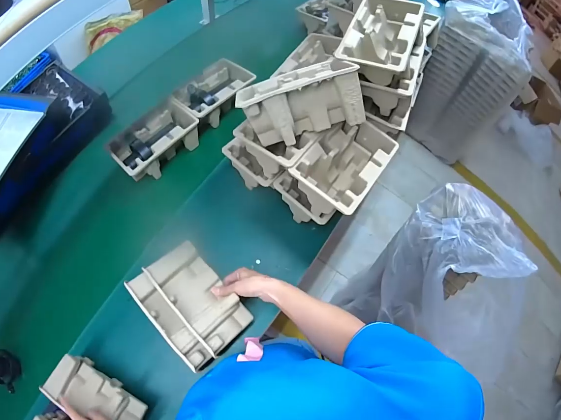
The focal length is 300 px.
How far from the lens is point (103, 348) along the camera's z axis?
22.20 inches

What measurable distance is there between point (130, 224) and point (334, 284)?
0.993 m

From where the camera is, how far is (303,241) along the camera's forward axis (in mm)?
726

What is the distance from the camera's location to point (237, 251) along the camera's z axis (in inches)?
28.88

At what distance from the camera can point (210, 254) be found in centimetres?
73.6

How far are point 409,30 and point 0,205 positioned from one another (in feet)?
3.594

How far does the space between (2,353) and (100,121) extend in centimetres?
76.9

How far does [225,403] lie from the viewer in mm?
235

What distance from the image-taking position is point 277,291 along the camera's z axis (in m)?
0.510

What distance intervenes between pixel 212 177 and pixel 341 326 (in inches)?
20.82

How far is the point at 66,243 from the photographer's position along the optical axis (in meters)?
0.684

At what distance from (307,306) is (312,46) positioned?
702mm

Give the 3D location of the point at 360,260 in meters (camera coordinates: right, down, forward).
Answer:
(0.413, 0.253, 1.498)

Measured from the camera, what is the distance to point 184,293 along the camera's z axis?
1.789 feet

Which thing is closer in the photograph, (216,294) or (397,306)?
(216,294)

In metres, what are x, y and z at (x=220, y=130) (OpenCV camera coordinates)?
(-0.169, -0.234, 0.849)

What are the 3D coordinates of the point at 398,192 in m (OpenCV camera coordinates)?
(0.712, -0.114, 1.717)

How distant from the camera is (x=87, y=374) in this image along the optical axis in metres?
0.460

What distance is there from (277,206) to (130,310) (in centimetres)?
44.5
